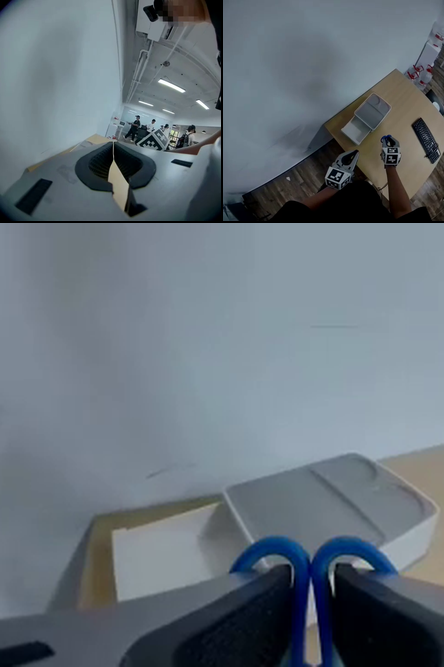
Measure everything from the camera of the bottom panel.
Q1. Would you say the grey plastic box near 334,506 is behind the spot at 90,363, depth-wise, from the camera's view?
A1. no

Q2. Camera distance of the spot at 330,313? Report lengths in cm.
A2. 41.5 centimetres

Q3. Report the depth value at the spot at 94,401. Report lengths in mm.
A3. 430 millimetres

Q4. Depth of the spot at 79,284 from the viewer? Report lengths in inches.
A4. 14.0 inches

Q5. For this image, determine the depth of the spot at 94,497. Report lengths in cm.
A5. 49.7 centimetres

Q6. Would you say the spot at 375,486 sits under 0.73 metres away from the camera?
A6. yes

